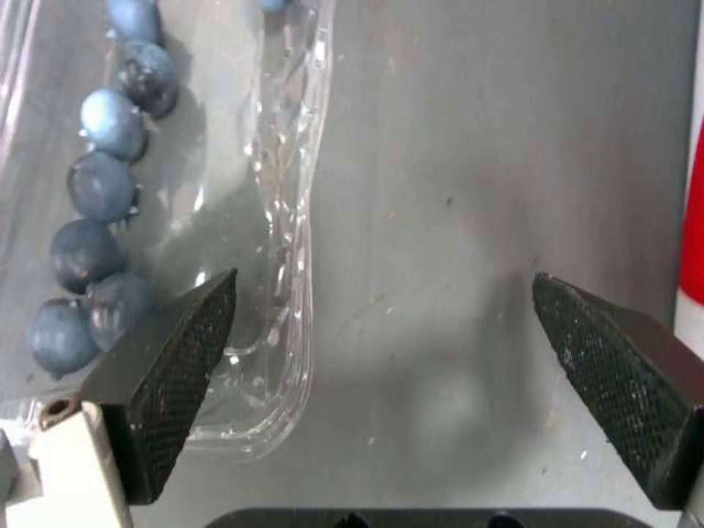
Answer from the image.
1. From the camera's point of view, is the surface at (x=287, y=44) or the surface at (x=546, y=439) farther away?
the surface at (x=287, y=44)
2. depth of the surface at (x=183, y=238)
Around 14 cm.
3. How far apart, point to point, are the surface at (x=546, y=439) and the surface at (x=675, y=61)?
Best guess: 14 cm.
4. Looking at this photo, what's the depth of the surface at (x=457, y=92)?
I'd say 15 cm.
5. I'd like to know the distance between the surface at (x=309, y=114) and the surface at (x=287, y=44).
Approximately 3 cm.
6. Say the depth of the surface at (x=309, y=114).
15 cm.
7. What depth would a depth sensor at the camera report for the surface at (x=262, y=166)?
Around 14 cm.
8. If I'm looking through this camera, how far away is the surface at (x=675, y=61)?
That's 16 cm.
